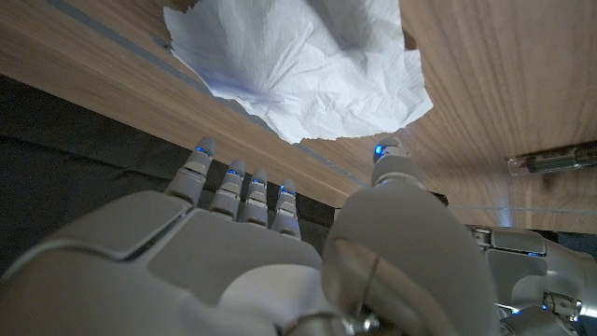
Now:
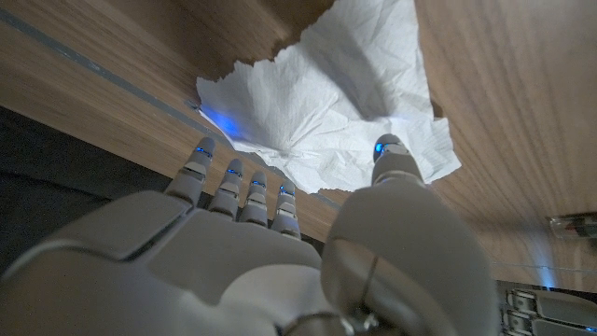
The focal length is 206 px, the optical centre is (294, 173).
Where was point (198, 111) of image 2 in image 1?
[169, 50]
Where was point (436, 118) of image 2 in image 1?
[408, 49]
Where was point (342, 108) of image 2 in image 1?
[318, 42]
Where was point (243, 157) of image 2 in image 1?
[224, 106]
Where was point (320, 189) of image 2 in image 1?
[302, 139]
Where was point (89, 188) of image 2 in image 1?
[63, 145]
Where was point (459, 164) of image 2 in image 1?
[431, 105]
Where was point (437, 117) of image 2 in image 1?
[409, 48]
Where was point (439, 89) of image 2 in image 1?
[413, 16]
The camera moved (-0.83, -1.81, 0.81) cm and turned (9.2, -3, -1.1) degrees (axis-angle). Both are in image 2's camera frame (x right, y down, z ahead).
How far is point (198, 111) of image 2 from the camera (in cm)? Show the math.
Same point in image 1: (169, 50)
Lens distortion: small, but non-square pixels can throw off triangulation
Depth ≈ 20.5 cm
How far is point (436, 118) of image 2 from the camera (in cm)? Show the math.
Same point in image 1: (408, 49)
Lens distortion: small, but non-square pixels can throw off triangulation
Depth ≈ 14.7 cm
